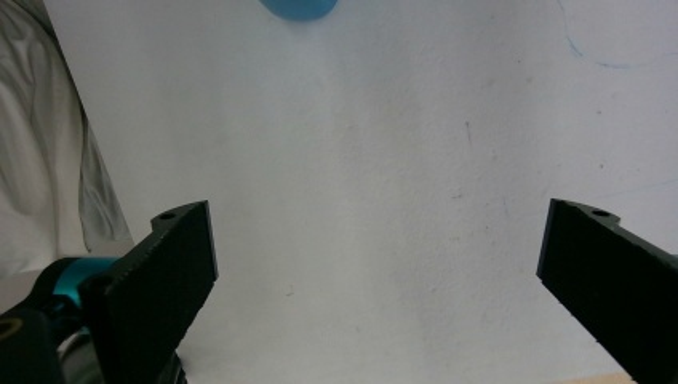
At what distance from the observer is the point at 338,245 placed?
0.765ft

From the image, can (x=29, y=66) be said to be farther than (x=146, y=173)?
Yes

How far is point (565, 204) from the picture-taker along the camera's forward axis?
3.51 inches

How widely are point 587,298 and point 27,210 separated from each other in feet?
1.459

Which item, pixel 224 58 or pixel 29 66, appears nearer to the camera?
pixel 224 58

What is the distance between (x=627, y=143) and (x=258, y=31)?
0.763 feet

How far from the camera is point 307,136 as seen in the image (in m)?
0.222

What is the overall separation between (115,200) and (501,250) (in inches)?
14.58

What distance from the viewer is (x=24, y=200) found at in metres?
0.334

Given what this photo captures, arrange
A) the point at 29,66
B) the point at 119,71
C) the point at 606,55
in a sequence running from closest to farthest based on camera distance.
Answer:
the point at 606,55
the point at 119,71
the point at 29,66

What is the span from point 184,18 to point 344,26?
100mm

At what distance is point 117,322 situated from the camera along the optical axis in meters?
0.060

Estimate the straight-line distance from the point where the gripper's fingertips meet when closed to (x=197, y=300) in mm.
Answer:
55

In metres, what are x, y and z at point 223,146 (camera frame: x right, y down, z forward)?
(-0.076, -0.030, 0.228)

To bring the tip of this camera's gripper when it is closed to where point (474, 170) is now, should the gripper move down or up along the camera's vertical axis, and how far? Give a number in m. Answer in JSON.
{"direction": "up", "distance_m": 0.020}

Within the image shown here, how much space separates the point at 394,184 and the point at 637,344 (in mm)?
159

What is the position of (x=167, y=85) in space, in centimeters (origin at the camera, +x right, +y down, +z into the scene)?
(-11.1, -6.9, 22.4)

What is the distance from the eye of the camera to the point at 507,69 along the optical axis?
20.4 cm

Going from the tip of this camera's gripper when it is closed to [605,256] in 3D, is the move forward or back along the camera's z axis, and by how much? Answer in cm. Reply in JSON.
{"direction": "back", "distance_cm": 3.6}

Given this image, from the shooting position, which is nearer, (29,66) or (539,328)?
(539,328)

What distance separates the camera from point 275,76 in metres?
0.217

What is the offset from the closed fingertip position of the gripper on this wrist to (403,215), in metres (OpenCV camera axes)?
(0.033, 0.009, 0.113)

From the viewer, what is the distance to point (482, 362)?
0.239m

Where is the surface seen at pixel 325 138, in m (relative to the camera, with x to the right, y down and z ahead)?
(-0.008, -0.034, 0.221)

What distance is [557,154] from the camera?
0.690ft

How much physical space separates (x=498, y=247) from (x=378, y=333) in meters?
0.100

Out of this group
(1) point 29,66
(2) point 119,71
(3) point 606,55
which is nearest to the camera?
(3) point 606,55
